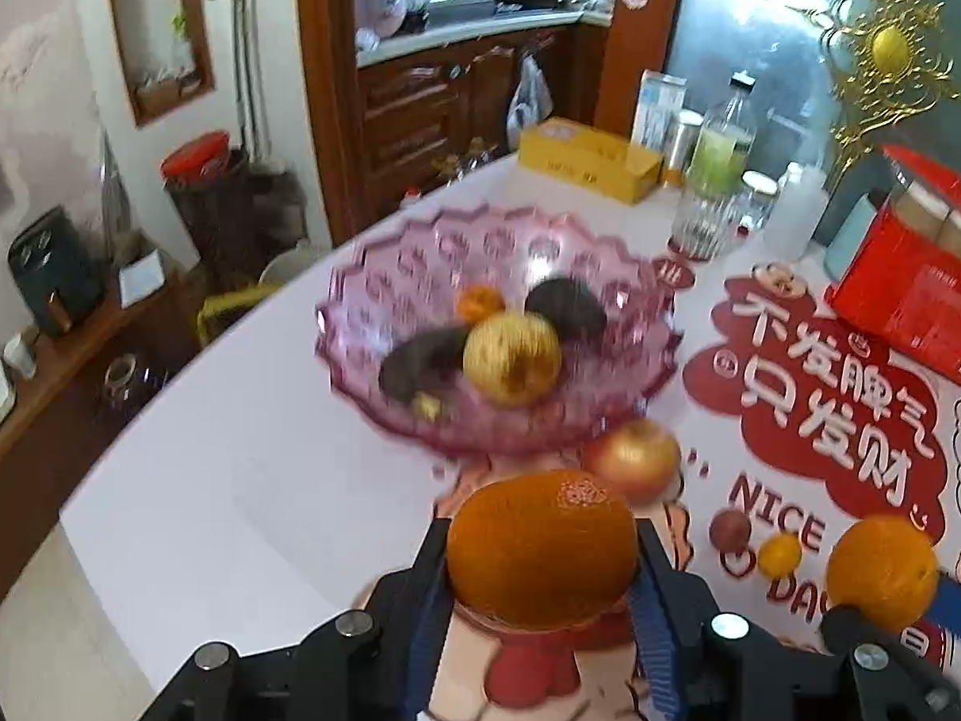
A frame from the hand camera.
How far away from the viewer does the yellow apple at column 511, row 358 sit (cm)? 33.6
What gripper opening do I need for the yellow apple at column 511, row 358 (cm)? 7.1
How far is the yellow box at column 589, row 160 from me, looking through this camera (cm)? 57.2
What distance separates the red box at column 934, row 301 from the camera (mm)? 412
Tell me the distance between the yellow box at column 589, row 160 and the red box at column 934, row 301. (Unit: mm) 467
